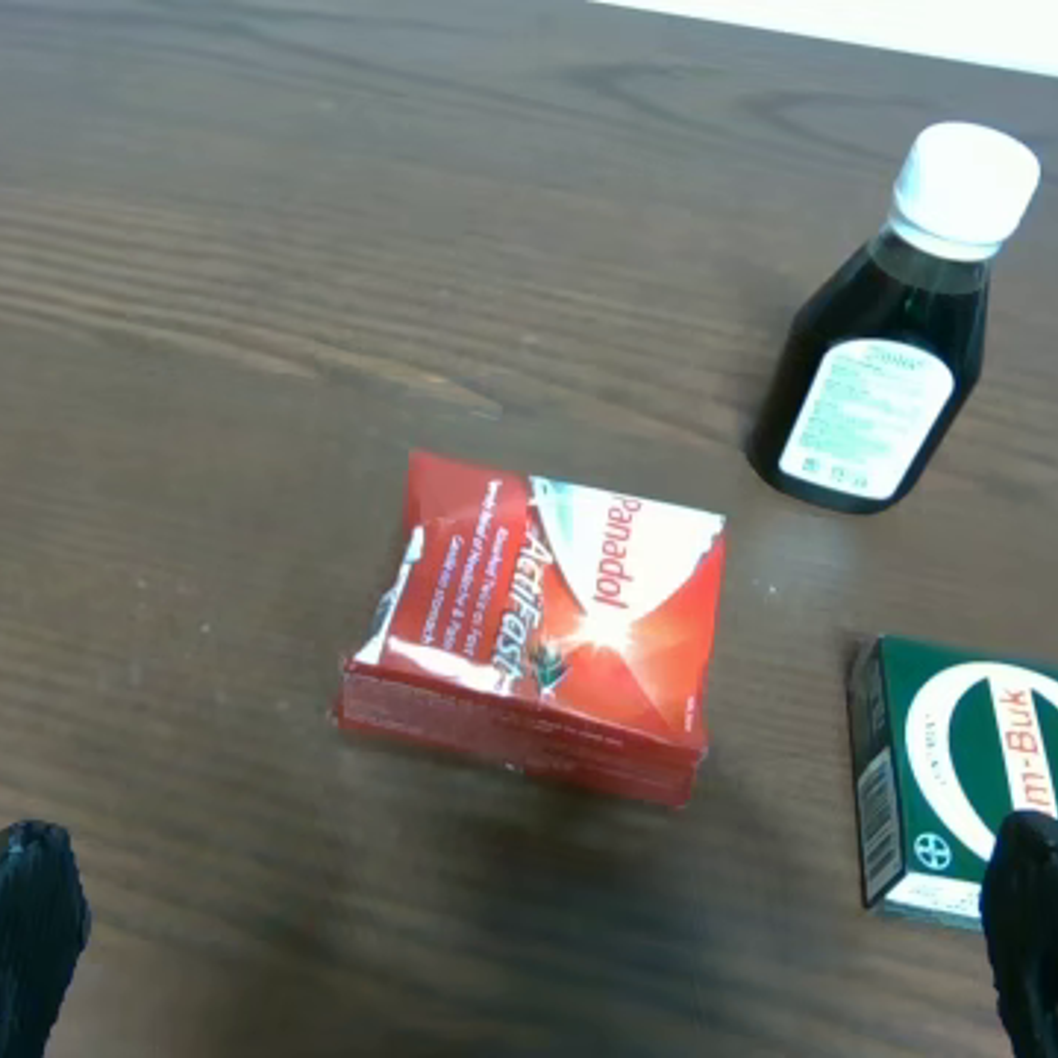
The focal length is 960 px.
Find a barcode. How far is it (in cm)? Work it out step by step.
Pixel: (877, 777)
Endpoints: (873, 760), (884, 886)
Size in the image = √((884 - 873)² + (886 - 760)²) = 126 px
True size ≈ 2.8 cm
Depth = focal length · true size / size in the image = 960 · 2.8 / 126 = 21.3 cm
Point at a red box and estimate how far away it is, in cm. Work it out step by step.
Pixel: (533, 659)
Endpoints: (390, 590), (708, 664)
Size in the image = √((708 - 390)² + (664 - 590)²) = 326 px
True size ≈ 7.6 cm
Depth = focal length · true size / size in the image = 960 · 7.6 / 326 = 22.4 cm
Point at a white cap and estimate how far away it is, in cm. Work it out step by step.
Pixel: (968, 174)
Endpoints: (932, 252), (993, 131)
Size in the image = √((993 - 932)² + (252 - 131)²) = 136 px
True size ≈ 3.4 cm
Depth = focal length · true size / size in the image = 960 · 3.4 / 136 = 24.0 cm
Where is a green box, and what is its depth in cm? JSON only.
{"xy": [988, 736], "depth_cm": 22.0}
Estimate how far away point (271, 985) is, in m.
0.20
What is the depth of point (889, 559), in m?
0.29
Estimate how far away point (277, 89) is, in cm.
44.1
